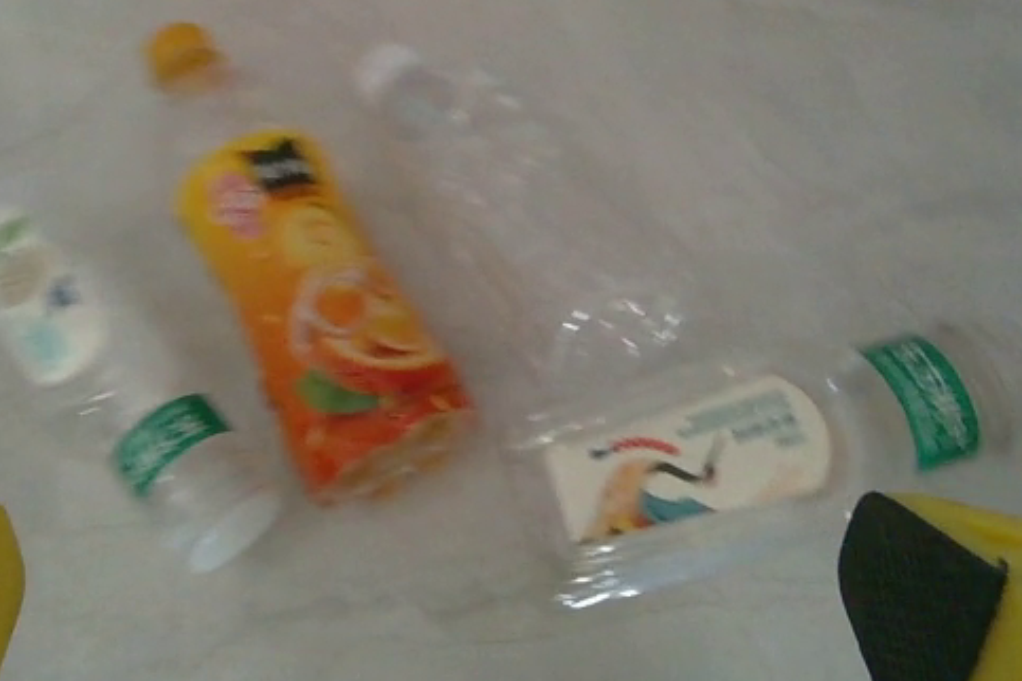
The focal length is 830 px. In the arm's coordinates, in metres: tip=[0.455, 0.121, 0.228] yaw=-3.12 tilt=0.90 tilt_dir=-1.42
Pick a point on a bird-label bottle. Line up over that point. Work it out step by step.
Bird-label bottle: at (703, 470)
Spot straight below the gripper: (531, 589)
Error right in the picture ≈ 0.053 m
Error up in the picture ≈ 0.029 m
Picture right, in the arm's axes = (cos(yaw), sin(yaw)) = (cos(-3.12), sin(-3.12)) = (-1.000, -0.022)
Picture up, in the arm's axes = (-sin(yaw), cos(yaw)) = (0.022, -1.000)
Move = error right × picture right + error up × picture up = 0.053 × (-1.000, -0.022) + 0.029 × (0.022, -1.000) = (-0.052, -0.030) m
Target = tip + move = (0.455, 0.121) + (-0.052, -0.030) = (0.403, 0.091) m
Distance to move = √((-0.052)² + (-0.030)²) = 0.060 m
Lined up before the move (within 0.02 m)? 0.060 ≥ 0.02, so no
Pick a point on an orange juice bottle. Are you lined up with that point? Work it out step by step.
Orange juice bottle: at (322, 301)
Spot straight below the gripper: (531, 589)
Error right in the picture ≈ -0.058 m
Error up in the picture ≈ 0.086 m
Picture right, in the arm's axes = (cos(yaw), sin(yaw)) = (cos(-3.12), sin(-3.12)) = (-1.000, -0.022)
Picture up, in the arm's axes = (-sin(yaw), cos(yaw)) = (0.022, -1.000)
Move = error right × picture right + error up × picture up = -0.058 × (-1.000, -0.022) + 0.086 × (0.022, -1.000) = (0.060, -0.085) m
Target = tip + move = (0.455, 0.121) + (0.060, -0.085) = (0.515, 0.036) m
Distance to move = √(0.060² + (-0.085)²) = 0.104 m
Lined up (within 0.02 m)? 0.104 ≥ 0.02, so no
